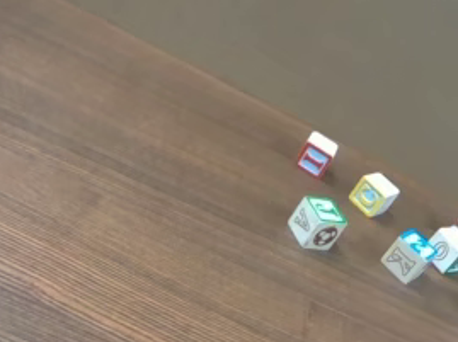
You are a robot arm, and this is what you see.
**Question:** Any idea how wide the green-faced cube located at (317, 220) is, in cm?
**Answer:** I'd estimate 3.9cm.

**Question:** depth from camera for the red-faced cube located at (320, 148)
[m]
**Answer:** 0.532m.

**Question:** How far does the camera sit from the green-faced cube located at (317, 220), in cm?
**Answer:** Roughly 42.8cm.

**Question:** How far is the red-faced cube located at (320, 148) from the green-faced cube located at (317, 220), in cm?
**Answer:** They're about 11.8cm apart.

